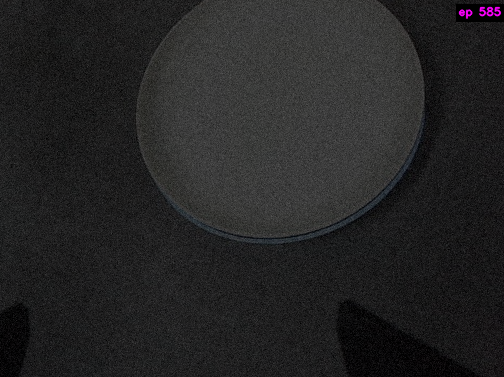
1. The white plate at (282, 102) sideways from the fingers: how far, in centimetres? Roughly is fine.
8 centimeters right
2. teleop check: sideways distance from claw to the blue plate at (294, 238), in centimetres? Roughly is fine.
7 centimeters right
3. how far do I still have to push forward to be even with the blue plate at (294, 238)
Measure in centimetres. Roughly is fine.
19 centimeters
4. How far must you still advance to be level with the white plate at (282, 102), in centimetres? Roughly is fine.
28 centimeters
